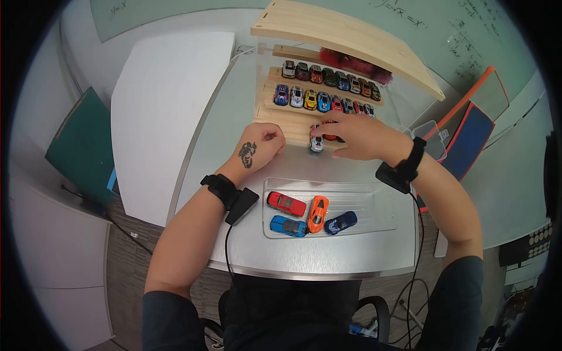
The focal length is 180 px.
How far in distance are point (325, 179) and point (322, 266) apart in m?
0.182

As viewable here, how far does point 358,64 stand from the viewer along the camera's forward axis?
1.095 ft

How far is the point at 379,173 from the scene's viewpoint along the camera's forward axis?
11.42 inches

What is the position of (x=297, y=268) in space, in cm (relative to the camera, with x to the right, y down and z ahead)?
(2.6, 17.2, 30.6)

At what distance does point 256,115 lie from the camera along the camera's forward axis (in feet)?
1.310

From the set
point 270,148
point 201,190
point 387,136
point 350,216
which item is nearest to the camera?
point 387,136

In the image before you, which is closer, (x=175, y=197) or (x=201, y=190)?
(x=201, y=190)

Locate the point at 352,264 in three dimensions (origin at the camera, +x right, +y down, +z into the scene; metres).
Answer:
(0.143, 0.181, 0.321)

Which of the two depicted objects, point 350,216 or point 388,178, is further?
point 350,216

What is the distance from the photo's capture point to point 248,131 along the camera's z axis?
0.312 meters

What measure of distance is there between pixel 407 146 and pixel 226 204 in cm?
30.7

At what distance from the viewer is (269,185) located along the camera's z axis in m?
0.353

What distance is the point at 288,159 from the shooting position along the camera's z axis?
0.385 metres

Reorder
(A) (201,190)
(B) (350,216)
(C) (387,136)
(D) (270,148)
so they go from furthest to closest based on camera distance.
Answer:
(B) (350,216) → (D) (270,148) → (A) (201,190) → (C) (387,136)

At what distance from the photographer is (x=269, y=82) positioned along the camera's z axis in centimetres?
44.4

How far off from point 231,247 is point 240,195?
0.102 meters

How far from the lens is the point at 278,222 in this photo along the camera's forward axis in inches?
12.53

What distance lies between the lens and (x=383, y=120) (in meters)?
0.475

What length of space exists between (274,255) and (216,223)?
119 millimetres

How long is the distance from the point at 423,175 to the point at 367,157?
0.101m

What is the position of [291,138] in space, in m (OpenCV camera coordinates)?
(0.017, -0.085, 0.398)

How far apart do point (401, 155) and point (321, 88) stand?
26.4cm
